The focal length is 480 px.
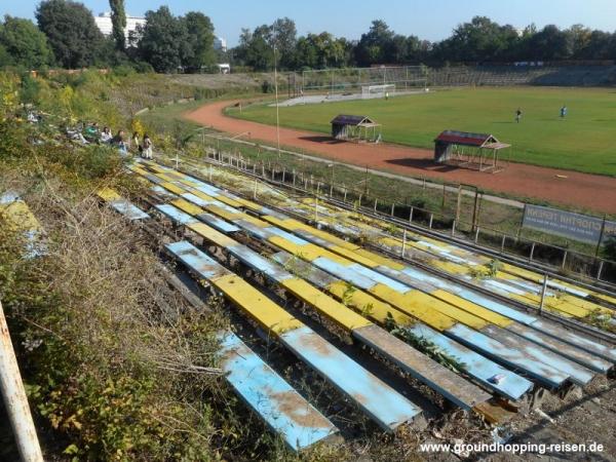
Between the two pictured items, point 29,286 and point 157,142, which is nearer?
point 29,286

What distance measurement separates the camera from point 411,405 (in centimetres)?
521

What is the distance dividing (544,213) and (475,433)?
44.8 ft

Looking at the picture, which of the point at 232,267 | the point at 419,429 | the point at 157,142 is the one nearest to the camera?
the point at 419,429

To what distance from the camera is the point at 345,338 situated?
737 cm

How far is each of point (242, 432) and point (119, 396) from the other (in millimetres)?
1366

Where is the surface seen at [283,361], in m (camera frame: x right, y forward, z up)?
(-0.34, 6.76, -1.86)

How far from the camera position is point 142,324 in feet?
20.2

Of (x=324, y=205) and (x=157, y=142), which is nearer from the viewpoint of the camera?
(x=324, y=205)

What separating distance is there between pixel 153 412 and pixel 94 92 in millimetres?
53376

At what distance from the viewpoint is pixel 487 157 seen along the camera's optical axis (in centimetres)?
3753

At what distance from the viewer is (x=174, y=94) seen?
251 feet

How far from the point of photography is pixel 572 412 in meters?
6.35

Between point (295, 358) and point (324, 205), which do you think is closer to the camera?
point (295, 358)

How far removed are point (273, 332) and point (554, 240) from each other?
1616 cm

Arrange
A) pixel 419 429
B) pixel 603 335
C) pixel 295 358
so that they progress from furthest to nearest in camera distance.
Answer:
pixel 603 335 > pixel 295 358 > pixel 419 429

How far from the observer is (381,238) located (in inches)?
542

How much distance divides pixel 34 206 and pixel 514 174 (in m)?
29.9

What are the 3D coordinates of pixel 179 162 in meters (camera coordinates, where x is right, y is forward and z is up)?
(-6.43, 23.78, 3.41)

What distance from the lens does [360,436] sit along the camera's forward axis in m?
5.34

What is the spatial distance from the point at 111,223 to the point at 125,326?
3456mm

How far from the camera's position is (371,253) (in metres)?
11.9

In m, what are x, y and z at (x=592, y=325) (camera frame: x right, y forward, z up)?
(5.33, 8.91, -1.78)
